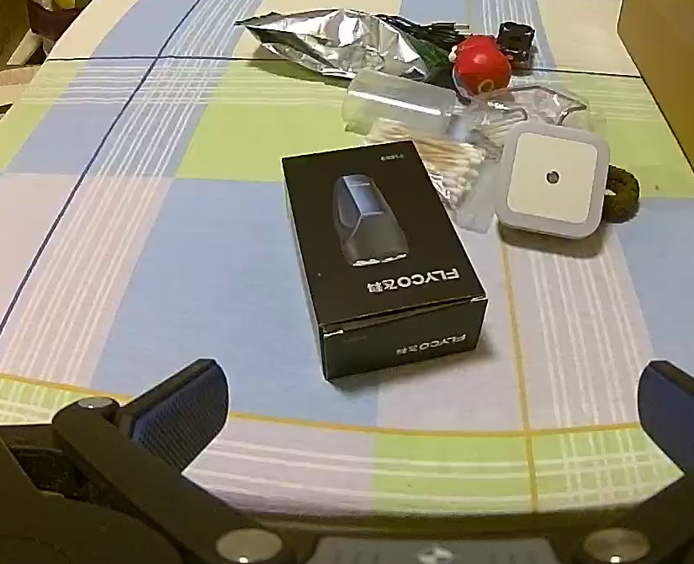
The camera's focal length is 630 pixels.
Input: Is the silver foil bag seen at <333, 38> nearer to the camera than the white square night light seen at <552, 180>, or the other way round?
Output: The white square night light
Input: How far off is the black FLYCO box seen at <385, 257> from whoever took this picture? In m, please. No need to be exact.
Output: 0.30 meters
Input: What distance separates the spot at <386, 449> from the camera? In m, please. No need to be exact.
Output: 0.28 meters
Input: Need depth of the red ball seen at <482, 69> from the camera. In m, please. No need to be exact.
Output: 0.44 meters
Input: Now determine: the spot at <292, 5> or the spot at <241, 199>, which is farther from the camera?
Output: The spot at <292, 5>
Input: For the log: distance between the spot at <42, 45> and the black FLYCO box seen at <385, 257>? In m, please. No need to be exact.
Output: 1.29 meters
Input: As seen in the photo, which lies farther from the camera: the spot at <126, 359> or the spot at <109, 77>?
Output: The spot at <109, 77>
